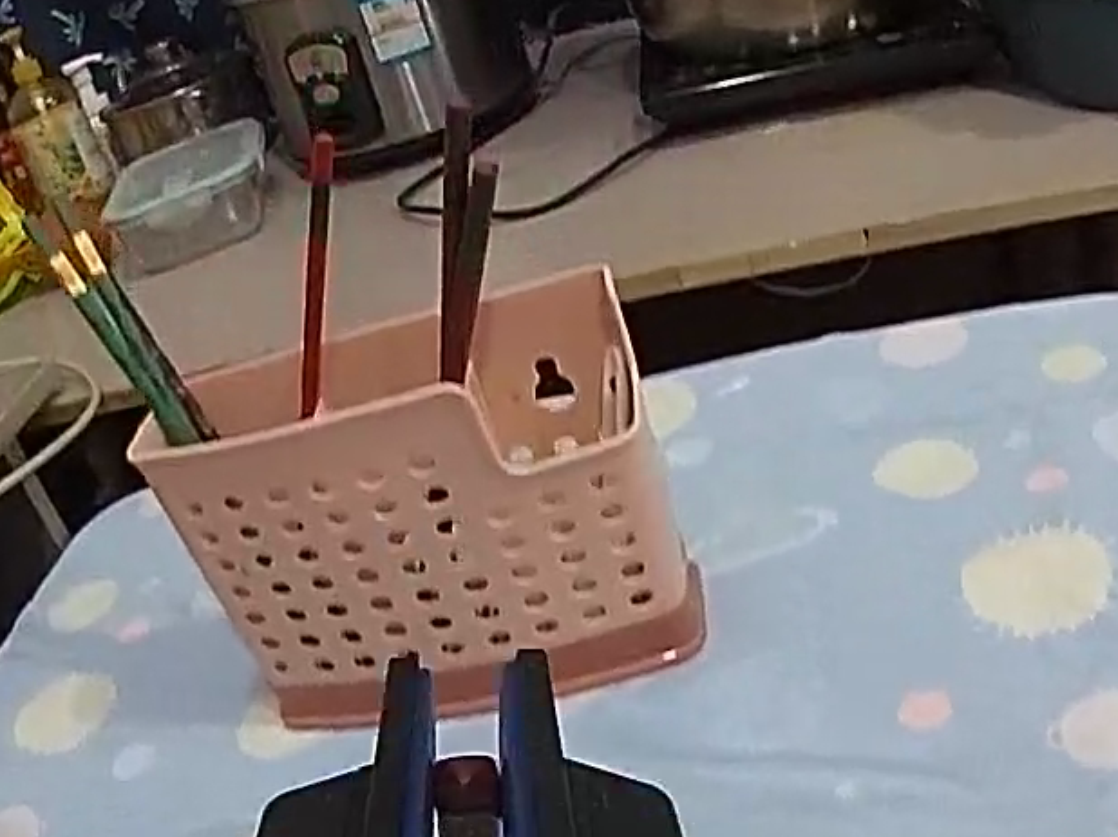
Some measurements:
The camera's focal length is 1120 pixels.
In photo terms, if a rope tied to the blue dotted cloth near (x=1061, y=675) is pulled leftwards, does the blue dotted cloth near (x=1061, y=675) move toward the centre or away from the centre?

toward the centre

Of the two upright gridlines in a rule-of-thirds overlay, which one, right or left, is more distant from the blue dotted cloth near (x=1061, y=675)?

left

